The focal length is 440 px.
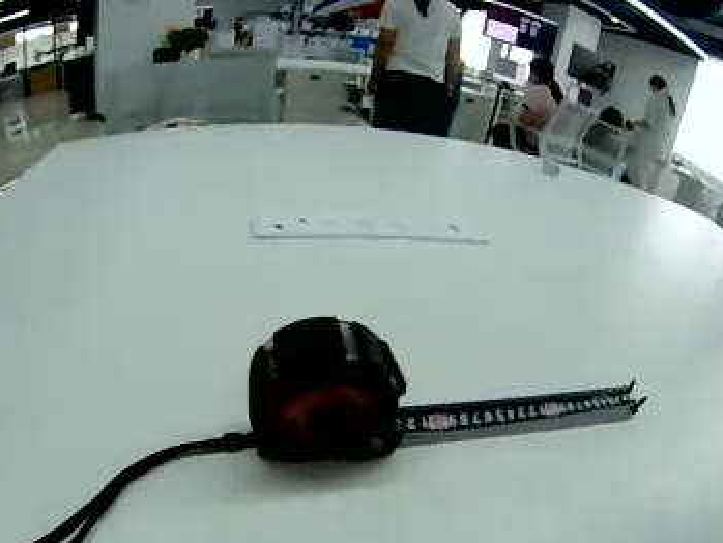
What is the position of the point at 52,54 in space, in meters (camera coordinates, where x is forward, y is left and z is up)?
(4.159, 3.809, 3.097)

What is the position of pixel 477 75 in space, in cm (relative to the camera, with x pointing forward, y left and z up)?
(369.9, -103.9, 185.4)

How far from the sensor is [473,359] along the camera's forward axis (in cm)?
35.3

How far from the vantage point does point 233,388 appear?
0.943 feet

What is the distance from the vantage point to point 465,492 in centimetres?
24.0

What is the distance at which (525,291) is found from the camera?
18.66 inches

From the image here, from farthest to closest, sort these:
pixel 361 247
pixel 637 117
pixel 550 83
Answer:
pixel 637 117 → pixel 550 83 → pixel 361 247

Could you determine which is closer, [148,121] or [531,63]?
[148,121]

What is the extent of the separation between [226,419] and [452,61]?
2805 mm

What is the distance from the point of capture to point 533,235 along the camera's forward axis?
0.632 m

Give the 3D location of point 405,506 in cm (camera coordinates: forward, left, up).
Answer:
(22.6, -2.6, -13.4)

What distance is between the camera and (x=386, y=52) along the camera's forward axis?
2.455m

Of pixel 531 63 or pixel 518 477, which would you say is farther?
pixel 531 63

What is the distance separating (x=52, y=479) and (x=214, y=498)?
10.9 cm

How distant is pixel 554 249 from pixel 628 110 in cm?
468.0

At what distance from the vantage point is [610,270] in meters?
0.592

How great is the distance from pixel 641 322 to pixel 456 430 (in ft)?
1.166

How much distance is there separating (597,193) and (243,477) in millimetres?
1106

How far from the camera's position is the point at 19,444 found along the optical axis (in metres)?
0.213

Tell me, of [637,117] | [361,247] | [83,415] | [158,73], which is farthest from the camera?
[637,117]

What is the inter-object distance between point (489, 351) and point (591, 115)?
358.8cm

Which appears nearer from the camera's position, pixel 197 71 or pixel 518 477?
pixel 518 477

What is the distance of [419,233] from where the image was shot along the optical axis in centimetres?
55.3
